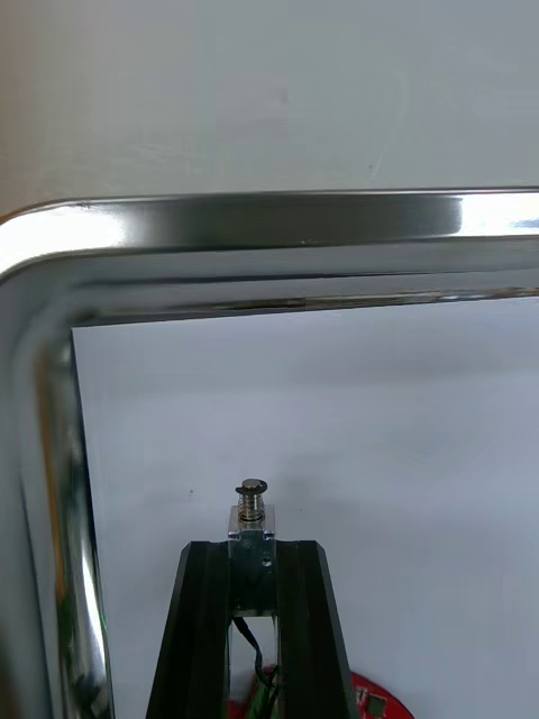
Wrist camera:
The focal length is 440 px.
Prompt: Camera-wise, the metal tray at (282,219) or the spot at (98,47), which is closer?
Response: metal tray at (282,219)

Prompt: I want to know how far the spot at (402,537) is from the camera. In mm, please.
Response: 134

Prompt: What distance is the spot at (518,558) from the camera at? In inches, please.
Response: 5

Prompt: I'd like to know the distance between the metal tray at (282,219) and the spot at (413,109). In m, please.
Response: 0.07

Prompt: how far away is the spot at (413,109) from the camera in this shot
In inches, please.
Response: 5

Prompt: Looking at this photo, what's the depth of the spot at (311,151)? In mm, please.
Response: 123

